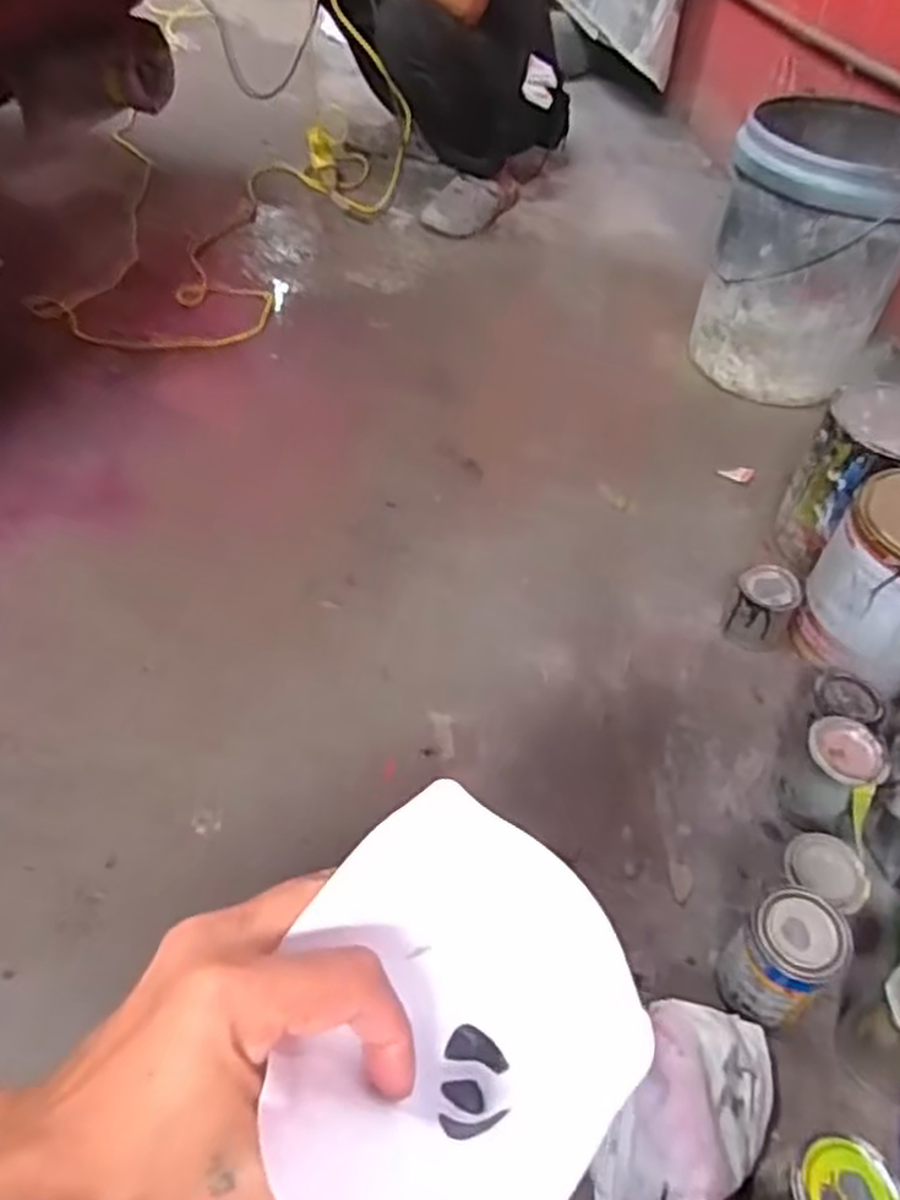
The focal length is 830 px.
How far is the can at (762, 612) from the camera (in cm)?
100.4
